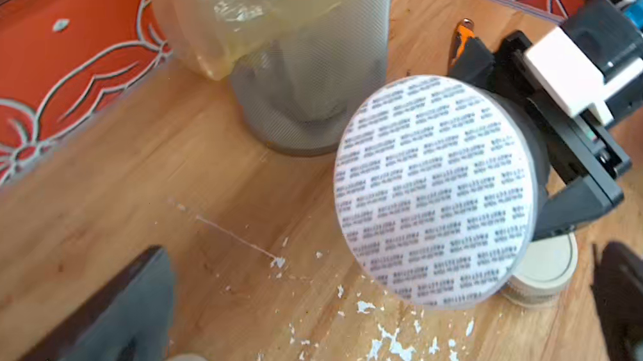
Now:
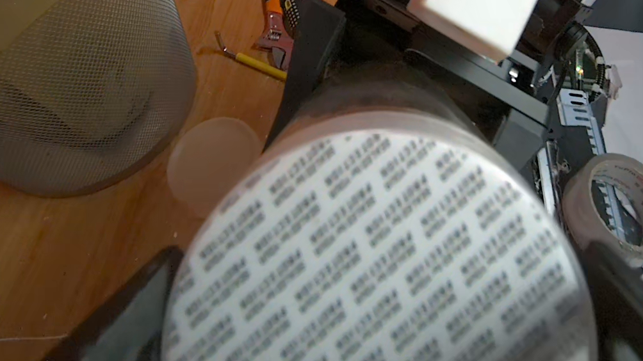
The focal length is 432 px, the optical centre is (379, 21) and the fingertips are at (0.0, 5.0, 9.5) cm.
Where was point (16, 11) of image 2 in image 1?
[311, 9]
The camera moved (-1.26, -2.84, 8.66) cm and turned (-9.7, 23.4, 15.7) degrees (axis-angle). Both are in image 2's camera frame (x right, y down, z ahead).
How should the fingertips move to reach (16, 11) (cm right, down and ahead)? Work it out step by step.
In image 1: (311, 9)
Lens distortion: small
Corrected for the turn = (311, 9) rotated by (9.7, -23.4, -15.7) degrees = (92, -24)
Parallax in x = 92 − 16 = 76 px
Pixels from centre = 92 − 379 = -287 px
Depth = (focal length × move right − pixels from centre × move ahead) ÷ parallax = (432 × (-1.26) − (-287) × 8.66) ÷ 76 = (-544.32 − (-2485.42)) ÷ 76 = 1941.1 ÷ 76 = 25.5 cm
Right of the camera = (x − centre x) × depth ÷ focal length = (16 − 379) × 25.5 ÷ 432 = -21.4 cm
Down from the camera = (y − centre y) × depth ÷ focal length = (11 − 21) × 25.5 ÷ 432 = -0.6 cm
Offset = (right, down, depth) − fingertips = (-21.4, -0.6, 25.5) − (0.0, 5.0, 9.5) = (-21.4, -5.6, 16.0) cm
Would closing now pinch that exact spot? no
